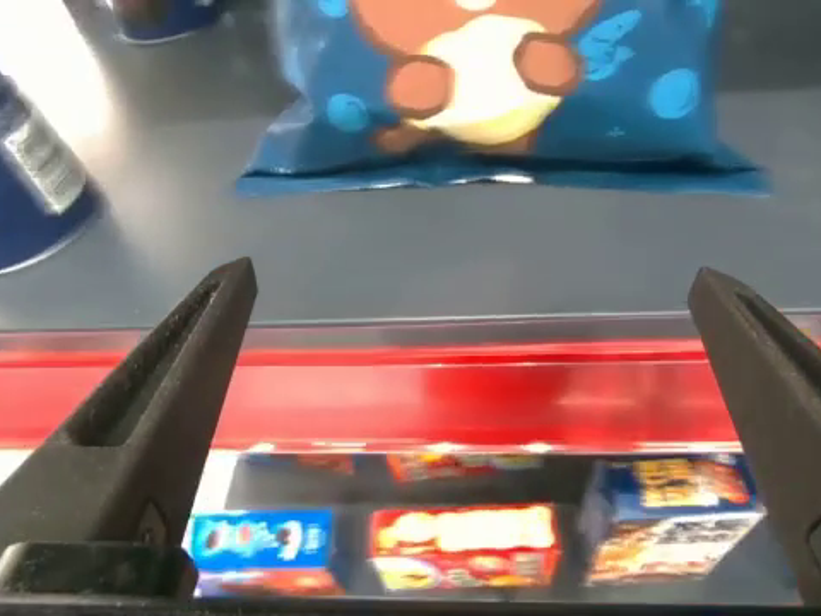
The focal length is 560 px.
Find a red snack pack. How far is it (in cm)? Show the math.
Pixel: (445, 548)
Opposite edges: (370, 550), (558, 544)
Size in the image = sqrt((558 - 370)**2 + (550 - 544)**2) = 188 px
True size ~ 15.8 cm
Distance = focal length * true size / size in the image = 560 * 15.8 / 188 = 47.1 cm
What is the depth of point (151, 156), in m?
0.262
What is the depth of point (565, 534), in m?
0.505
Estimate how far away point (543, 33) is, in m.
0.180
